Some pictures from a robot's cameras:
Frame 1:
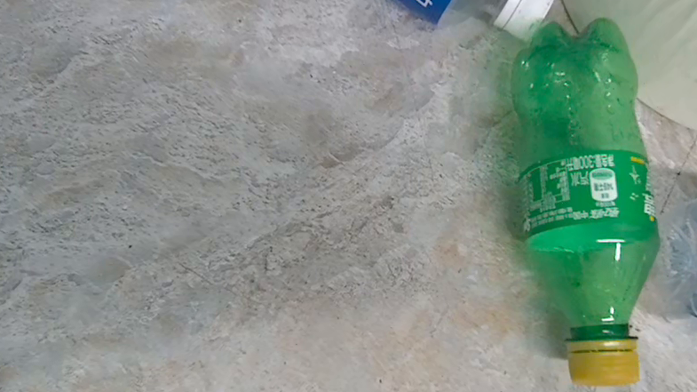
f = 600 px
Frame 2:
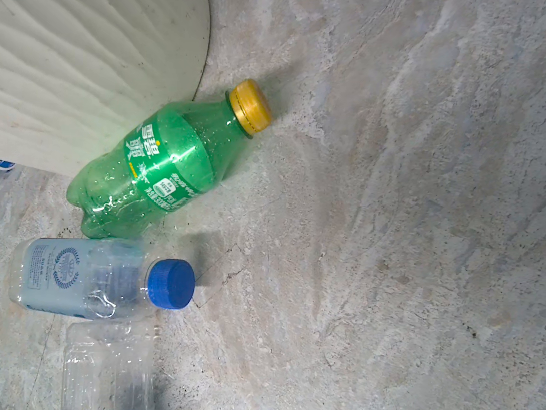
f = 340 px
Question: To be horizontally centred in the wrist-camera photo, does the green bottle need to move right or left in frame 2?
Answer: right

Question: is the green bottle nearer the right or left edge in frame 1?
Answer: right

